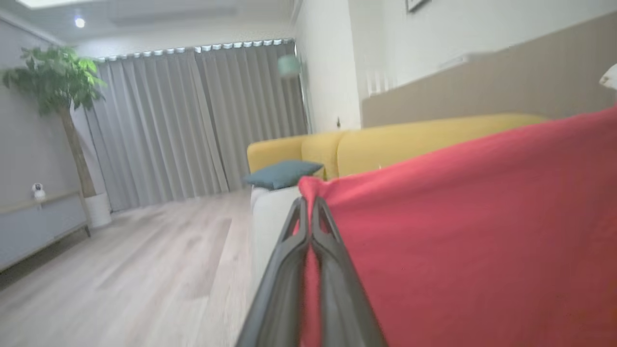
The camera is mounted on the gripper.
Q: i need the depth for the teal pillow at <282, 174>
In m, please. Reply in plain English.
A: Depth: 1.71 m.
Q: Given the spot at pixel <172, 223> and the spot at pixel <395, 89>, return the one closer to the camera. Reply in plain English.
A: The nearer one is the spot at pixel <395, 89>.
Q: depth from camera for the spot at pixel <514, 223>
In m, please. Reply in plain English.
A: The depth is 0.11 m.
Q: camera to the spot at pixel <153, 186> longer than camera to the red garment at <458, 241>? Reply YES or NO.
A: YES
